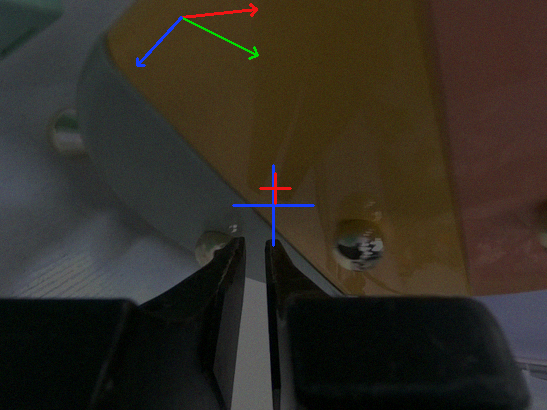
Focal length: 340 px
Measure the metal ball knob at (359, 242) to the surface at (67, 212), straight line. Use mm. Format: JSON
{"value_mm": 149}
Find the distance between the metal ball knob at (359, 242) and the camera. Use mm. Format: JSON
{"value_mm": 134}
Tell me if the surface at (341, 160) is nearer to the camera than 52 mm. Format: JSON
{"value": false}
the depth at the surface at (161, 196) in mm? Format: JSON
{"value_mm": 152}
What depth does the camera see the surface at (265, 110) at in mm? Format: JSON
{"value_mm": 103}
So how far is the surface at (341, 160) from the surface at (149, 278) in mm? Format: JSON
{"value_mm": 156}
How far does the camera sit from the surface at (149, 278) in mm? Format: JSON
{"value_mm": 215}
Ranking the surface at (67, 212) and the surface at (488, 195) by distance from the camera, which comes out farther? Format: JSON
{"value": "surface at (67, 212)"}
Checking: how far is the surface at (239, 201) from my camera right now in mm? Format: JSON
{"value_mm": 141}
